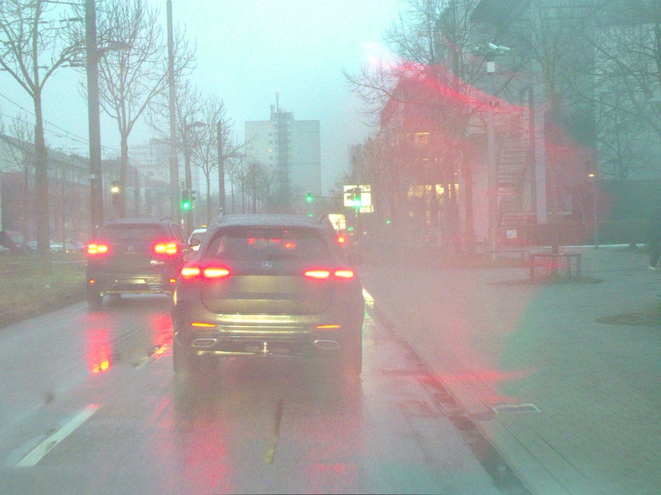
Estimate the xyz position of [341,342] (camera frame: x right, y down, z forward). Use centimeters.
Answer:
(10, 86, 1290)

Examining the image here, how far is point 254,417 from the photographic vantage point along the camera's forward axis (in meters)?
12.8

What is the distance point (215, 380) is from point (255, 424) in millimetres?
611

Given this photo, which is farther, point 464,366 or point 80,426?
point 464,366

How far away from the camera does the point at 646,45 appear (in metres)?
19.4

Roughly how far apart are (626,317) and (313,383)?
8242 millimetres

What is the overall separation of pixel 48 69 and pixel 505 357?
19.7 m

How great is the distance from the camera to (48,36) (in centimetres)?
3279

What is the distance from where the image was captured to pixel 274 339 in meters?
12.9

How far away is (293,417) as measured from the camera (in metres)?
12.8

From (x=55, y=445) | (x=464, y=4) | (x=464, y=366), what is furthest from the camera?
(x=464, y=4)

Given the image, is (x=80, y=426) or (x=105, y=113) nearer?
(x=80, y=426)

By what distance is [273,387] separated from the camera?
12.9 meters

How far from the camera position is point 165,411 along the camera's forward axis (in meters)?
12.8

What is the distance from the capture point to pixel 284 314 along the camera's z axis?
12897mm

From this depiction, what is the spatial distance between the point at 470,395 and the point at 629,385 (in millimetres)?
1439

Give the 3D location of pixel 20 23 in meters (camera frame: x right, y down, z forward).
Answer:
(-7.57, -5.45, 34.52)

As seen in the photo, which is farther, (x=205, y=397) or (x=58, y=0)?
(x=58, y=0)

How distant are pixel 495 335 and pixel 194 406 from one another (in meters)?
6.49

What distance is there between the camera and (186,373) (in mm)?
12869

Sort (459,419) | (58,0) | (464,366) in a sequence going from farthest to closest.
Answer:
(58,0) → (464,366) → (459,419)

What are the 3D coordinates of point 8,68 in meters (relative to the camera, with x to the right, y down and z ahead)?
(-7.36, -4.06, 32.28)

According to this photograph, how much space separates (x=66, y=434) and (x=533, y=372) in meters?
5.51
